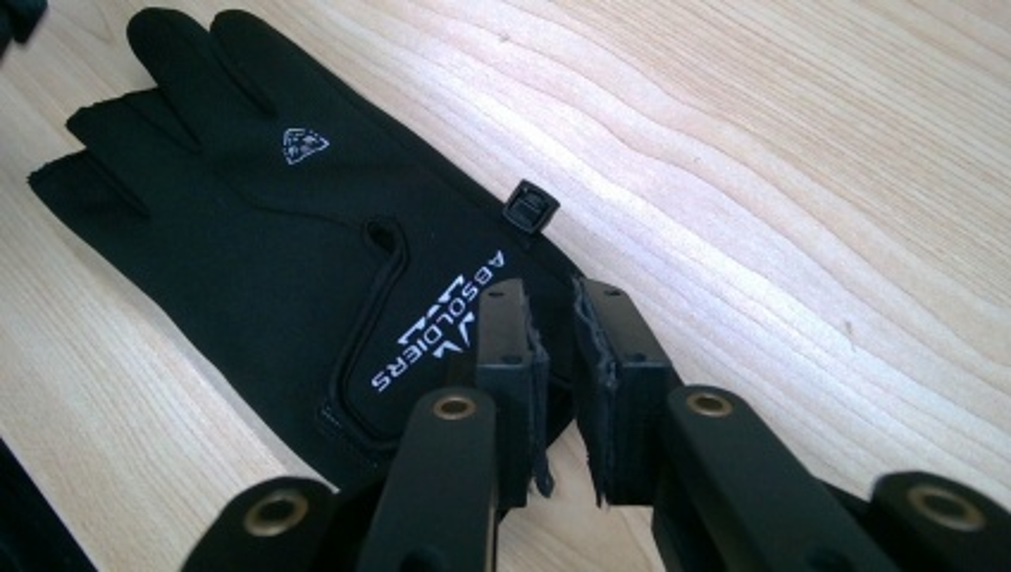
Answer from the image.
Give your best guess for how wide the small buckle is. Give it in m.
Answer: About 0.014 m
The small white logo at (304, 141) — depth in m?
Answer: About 0.169 m
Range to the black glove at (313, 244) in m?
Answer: About 0.159 m
